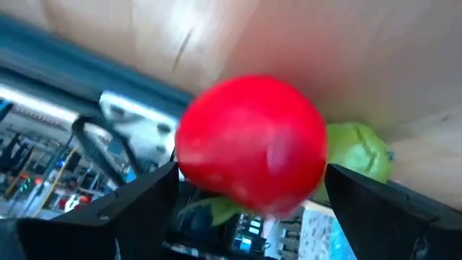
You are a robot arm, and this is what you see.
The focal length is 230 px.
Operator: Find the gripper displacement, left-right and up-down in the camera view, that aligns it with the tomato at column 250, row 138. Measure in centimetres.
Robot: left 0.3 / up 2.3
